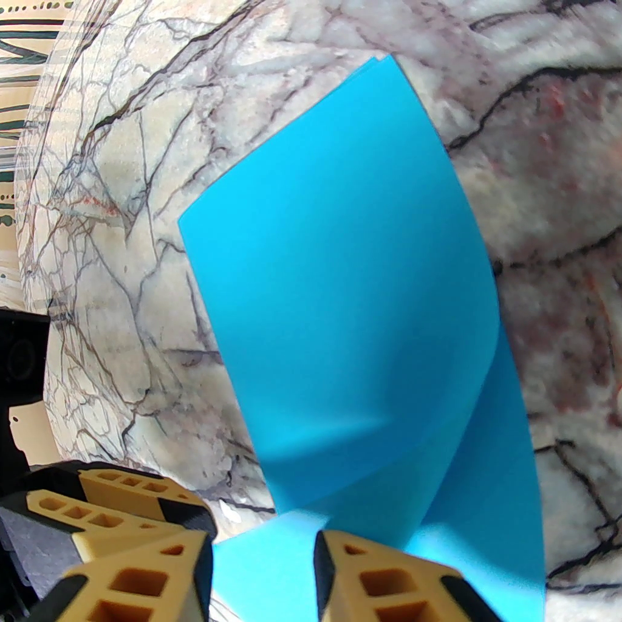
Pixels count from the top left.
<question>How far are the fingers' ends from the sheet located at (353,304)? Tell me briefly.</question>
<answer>About 5.7 cm from the sheet located at (353,304).</answer>
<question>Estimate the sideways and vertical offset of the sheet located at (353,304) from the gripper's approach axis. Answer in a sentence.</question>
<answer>The gripper should go 1.9 cm to the right and 4.0 cm up.</answer>
